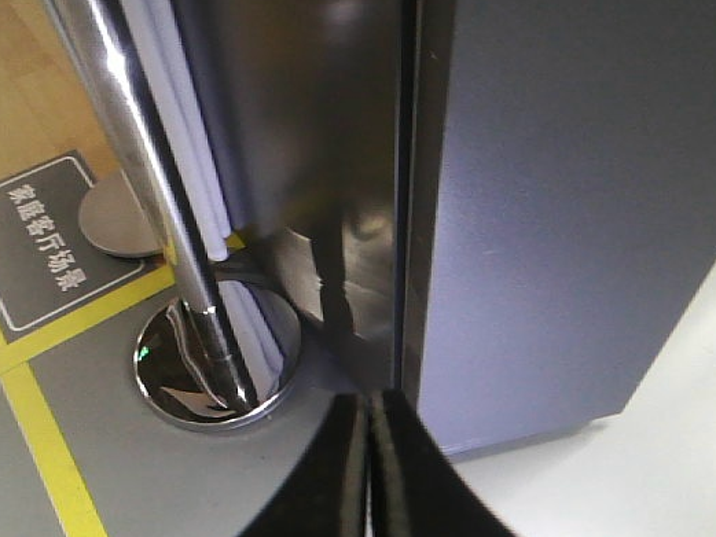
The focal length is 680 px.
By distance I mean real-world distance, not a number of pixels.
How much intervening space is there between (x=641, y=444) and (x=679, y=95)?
0.739 meters

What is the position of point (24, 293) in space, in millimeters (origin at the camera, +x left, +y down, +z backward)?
(666, 49, -1384)

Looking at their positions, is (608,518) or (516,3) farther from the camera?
(608,518)

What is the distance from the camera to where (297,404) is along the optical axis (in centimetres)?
121.2

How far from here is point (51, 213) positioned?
59.29 inches

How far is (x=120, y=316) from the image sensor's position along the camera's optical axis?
1337mm

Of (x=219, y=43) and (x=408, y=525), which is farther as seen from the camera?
(x=219, y=43)

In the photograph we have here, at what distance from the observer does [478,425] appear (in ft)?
3.482

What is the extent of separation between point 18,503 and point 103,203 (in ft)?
2.009

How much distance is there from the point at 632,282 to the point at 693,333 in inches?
21.25

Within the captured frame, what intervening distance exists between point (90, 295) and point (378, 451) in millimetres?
1381

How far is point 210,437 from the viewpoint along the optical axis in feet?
3.885

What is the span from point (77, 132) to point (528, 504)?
51.09 inches

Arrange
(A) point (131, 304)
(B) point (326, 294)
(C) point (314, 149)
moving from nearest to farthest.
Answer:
1. (C) point (314, 149)
2. (B) point (326, 294)
3. (A) point (131, 304)

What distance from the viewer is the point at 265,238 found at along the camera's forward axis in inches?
48.01

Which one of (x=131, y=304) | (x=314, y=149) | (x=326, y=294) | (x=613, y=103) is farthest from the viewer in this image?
(x=131, y=304)

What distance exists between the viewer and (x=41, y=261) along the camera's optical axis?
4.684ft

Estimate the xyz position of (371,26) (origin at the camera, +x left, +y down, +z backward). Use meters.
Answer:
(-0.011, -0.199, -0.560)

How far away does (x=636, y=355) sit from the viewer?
980mm

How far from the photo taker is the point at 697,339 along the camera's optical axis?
1.247 m

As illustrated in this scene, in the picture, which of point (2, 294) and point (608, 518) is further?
point (2, 294)

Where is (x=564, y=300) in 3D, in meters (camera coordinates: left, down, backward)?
(-0.246, 0.038, -0.814)

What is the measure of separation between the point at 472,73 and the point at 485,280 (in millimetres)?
298
